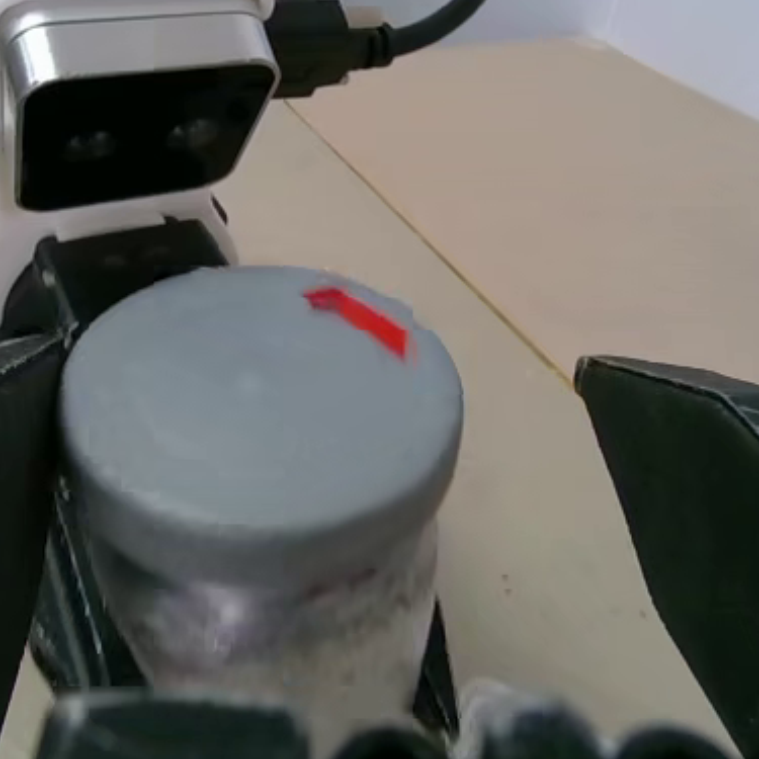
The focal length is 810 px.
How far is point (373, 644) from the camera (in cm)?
9.1
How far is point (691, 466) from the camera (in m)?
0.079
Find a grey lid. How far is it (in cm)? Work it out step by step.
Location: (254, 444)
Opposite edges: (63, 427), (460, 427)
Size in the image = 460 − 63 = 397 px
Physical size ≈ 4.4 cm
Depth = focal length × physical size / size in the image = 810 × 4.4 / 397 = 9.0 cm
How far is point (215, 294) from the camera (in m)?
0.107
